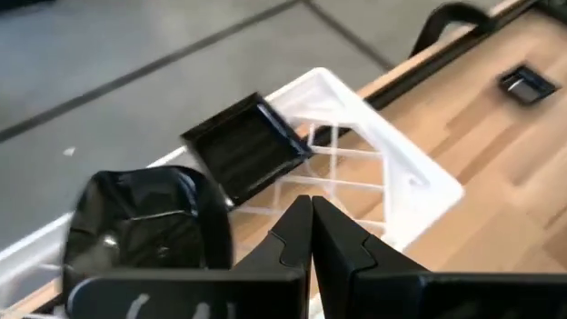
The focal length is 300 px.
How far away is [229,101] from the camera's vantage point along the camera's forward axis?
1.520 metres

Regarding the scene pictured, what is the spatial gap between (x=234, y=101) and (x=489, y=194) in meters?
1.325

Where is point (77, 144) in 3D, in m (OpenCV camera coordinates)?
(-0.982, -0.074, 1.406)

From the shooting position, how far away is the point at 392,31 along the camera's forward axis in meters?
1.790

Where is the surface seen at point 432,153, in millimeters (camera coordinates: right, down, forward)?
(186, -8, 365)

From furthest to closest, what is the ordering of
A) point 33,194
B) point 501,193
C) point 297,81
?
point 33,194
point 501,193
point 297,81

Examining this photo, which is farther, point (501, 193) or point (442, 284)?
point (501, 193)

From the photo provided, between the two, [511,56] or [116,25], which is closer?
[511,56]

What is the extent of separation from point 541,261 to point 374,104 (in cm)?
24.7

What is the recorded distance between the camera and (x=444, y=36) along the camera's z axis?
0.493 meters

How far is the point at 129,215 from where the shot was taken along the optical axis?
16.5 centimetres

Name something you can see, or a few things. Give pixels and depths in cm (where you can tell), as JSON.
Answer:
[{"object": "rounder glossy black plate", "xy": [144, 225], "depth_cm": 16.3}, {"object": "white lattice wire rack", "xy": [394, 180]}, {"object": "square black plate", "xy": [243, 150], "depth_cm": 19.2}]

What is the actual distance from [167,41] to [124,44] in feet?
0.838

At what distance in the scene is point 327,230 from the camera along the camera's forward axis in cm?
7.8

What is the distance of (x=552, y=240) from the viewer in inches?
12.11

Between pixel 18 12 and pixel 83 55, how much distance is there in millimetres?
688

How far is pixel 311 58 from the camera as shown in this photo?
1.670 m

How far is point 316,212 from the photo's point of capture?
9.0 centimetres
